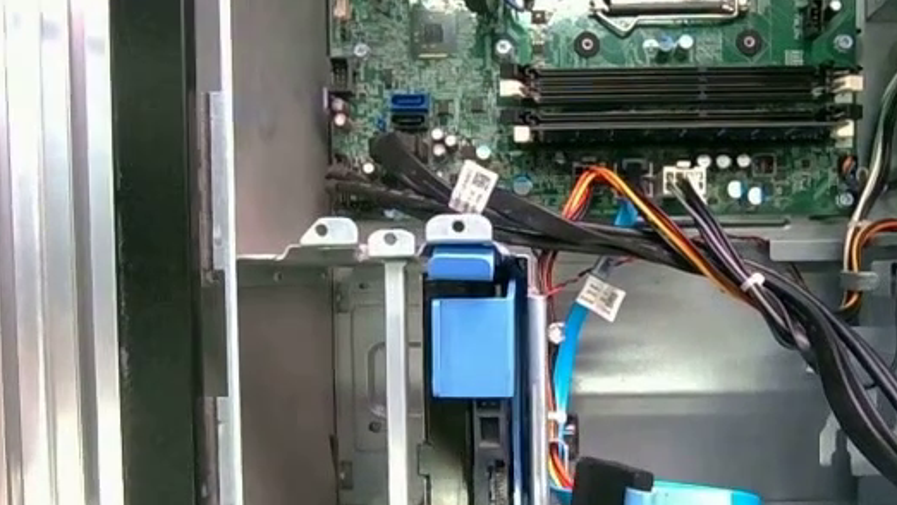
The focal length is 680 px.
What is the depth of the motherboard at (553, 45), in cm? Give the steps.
Real size ≈ 24.3 cm
Endpoints: (330, 45), (856, 45)
Apparent size = 856 - 330 = 526 px
Depth = focal length * real size / apparent size = 680 * 24.3 / 526 = 31.4 cm
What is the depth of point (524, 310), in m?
0.190
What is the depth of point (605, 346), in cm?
33.6
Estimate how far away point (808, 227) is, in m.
0.323
